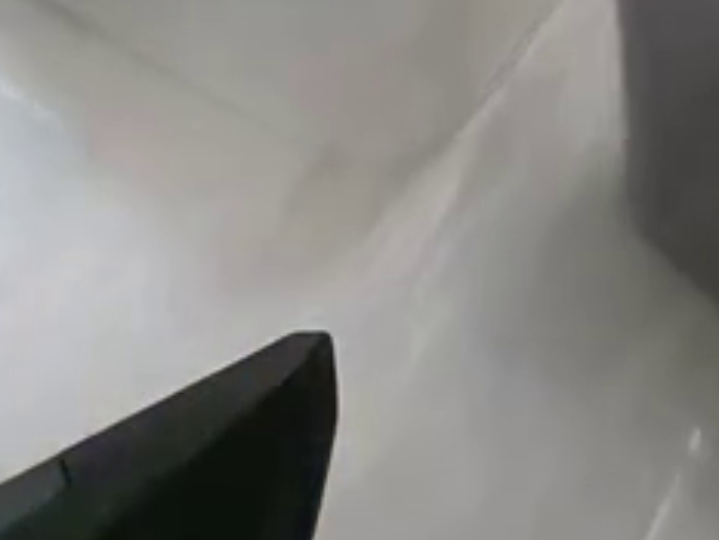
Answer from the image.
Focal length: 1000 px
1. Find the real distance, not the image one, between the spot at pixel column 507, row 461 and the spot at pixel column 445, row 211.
Around 5.2 cm
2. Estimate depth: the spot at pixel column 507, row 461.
Around 18.0 cm
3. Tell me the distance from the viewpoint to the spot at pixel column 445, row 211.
Around 20.3 cm
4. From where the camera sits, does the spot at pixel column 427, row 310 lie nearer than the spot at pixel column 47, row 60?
Yes
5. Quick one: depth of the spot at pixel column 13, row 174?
Around 22.1 cm
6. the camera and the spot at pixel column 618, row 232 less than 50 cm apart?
Yes
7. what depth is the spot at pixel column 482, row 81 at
Around 20.6 cm
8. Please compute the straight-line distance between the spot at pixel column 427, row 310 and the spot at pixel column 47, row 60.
Around 10.2 cm
